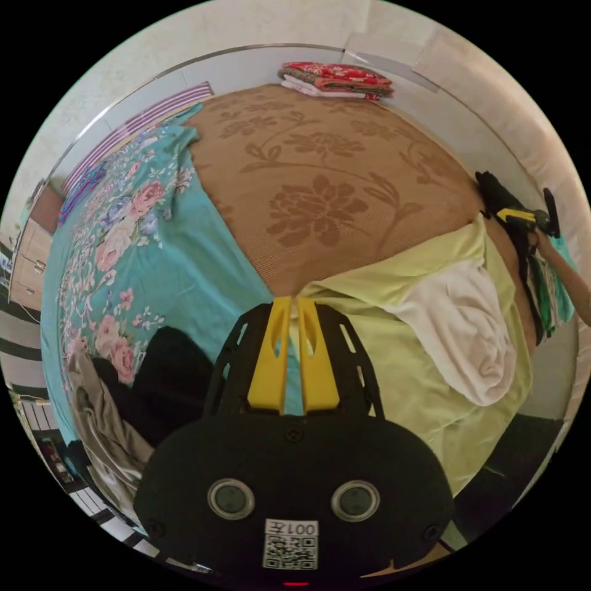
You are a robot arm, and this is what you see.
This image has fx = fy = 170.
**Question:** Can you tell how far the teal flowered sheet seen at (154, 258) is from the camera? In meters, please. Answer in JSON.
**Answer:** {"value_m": 0.235}

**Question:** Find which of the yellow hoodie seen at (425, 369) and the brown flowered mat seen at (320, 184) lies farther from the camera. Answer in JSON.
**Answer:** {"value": "brown flowered mat"}

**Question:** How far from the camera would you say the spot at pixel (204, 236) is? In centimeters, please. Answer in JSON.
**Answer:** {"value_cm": 24.8}

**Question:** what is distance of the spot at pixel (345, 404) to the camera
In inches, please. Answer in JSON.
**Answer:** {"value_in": 2.4}

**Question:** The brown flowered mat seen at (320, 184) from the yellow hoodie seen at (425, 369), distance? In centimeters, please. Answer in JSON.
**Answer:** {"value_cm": 36.5}

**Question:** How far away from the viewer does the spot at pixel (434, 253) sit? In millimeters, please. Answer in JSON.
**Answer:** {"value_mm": 239}

